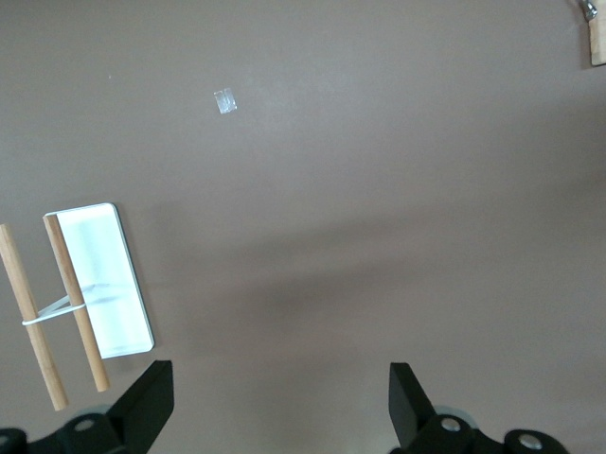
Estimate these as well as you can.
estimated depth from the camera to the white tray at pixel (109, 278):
556 mm.
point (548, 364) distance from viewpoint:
588 mm.
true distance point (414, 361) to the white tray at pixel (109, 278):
494 mm.
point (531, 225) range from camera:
544 mm.
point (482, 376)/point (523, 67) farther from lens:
Point (482, 376).
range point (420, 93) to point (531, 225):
258 mm.
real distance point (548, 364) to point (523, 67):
460 mm.
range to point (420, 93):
507 mm.
